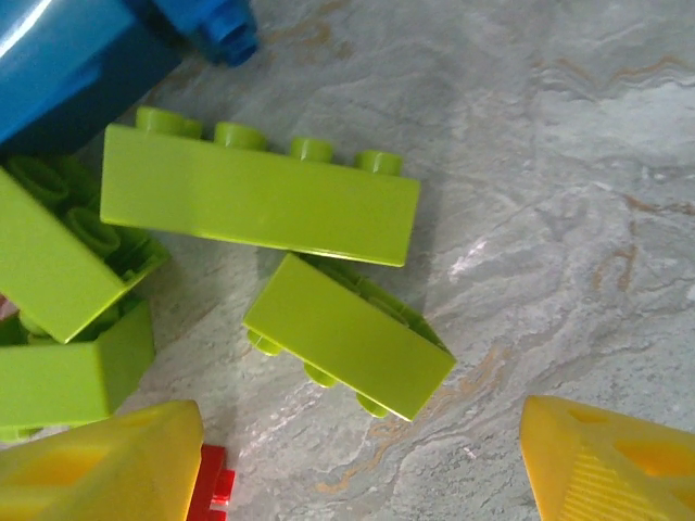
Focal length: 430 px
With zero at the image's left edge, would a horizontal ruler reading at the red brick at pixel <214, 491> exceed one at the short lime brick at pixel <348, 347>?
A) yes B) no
B
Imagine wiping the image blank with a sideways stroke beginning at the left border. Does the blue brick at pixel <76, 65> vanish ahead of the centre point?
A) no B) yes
B
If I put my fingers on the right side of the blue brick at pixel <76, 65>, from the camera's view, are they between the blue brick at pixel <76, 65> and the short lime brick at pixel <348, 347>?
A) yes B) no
A
